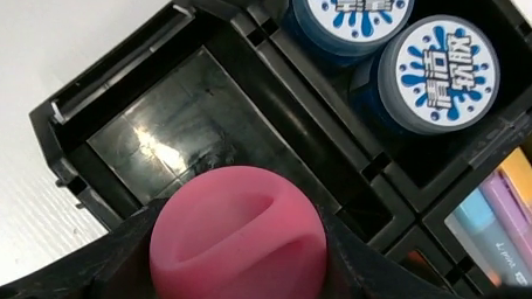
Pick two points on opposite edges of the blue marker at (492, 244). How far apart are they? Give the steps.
Physical size ≈ 2.0 cm
Edges: (481, 251), (507, 235)
Size in the image = √((507 - 481)² + (251 - 235)²) = 31 px
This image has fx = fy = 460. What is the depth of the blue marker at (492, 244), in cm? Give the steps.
Depth = focal length × physical size / size in the image = 460 × 2.0 / 31 = 29.7 cm
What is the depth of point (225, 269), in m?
0.110
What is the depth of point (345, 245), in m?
0.104
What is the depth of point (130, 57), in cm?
25.7
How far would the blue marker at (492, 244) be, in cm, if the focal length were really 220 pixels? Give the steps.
Depth = focal length × physical size / size in the image = 220 × 2.0 / 31 = 14.2 cm
